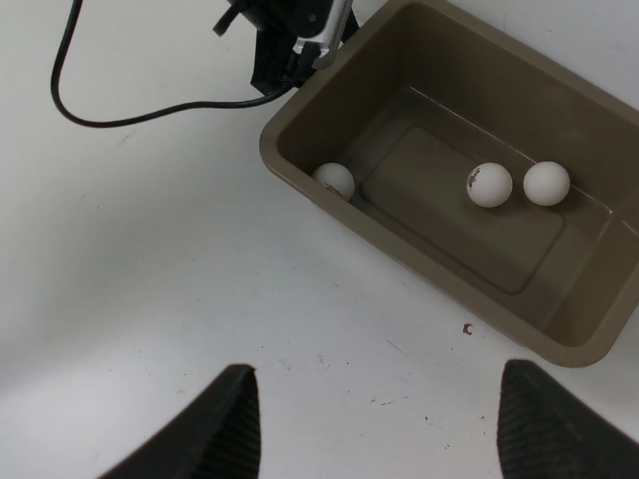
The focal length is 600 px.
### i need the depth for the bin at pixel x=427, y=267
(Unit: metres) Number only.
0.436

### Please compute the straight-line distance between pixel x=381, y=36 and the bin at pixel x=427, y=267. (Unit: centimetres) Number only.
23.0

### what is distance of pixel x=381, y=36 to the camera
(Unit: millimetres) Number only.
543

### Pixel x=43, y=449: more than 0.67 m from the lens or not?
no

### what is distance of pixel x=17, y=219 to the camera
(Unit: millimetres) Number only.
553

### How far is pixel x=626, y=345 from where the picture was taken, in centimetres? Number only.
50.3

